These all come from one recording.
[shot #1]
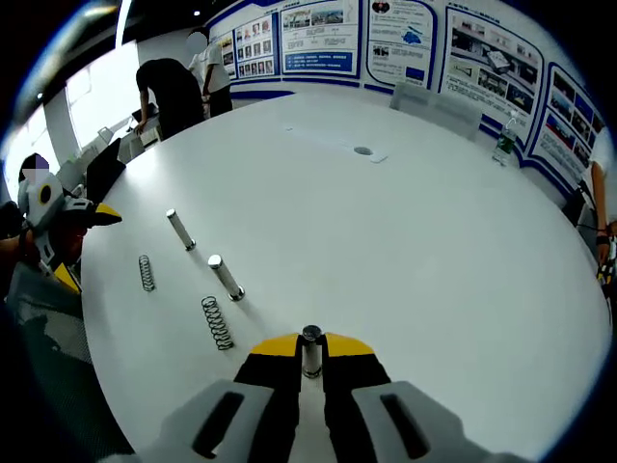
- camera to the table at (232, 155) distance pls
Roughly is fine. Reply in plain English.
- The camera is 15 inches from the table at (232, 155).
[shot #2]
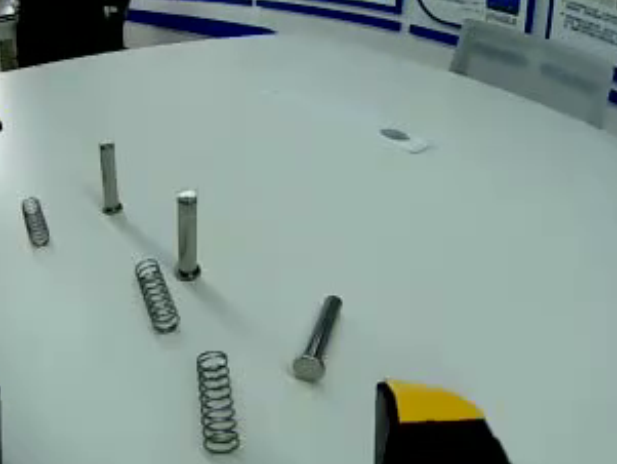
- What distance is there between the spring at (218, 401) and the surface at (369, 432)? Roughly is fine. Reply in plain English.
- About 3 inches.
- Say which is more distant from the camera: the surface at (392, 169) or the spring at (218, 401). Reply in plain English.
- Looks like the surface at (392, 169).
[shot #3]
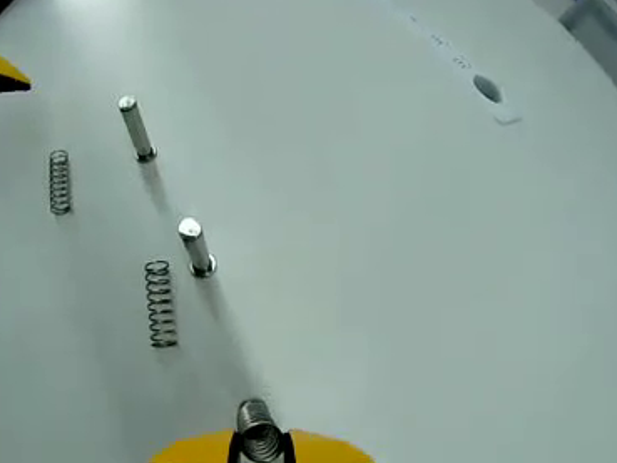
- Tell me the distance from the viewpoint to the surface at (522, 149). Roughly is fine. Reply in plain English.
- Depth: 13 inches.
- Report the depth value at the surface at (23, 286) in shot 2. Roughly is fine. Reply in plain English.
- Estimated at 9 inches.
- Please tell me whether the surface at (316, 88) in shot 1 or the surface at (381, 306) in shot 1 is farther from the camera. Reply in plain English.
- That's the surface at (316, 88) in shot 1.
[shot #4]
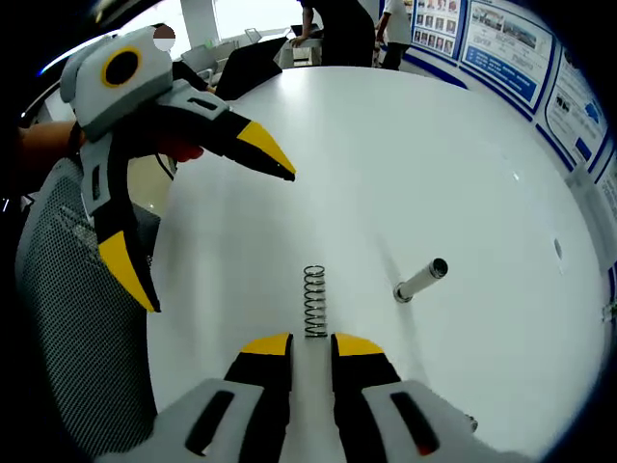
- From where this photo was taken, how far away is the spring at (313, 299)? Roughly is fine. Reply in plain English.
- I'd say 6 inches.
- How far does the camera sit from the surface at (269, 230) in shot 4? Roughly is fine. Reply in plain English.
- It's about 7 inches away.
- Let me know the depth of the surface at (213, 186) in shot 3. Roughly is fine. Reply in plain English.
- Somewhere near 9 inches.
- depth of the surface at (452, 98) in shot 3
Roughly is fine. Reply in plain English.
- It's about 13 inches away.
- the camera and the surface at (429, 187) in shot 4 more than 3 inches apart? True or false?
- True
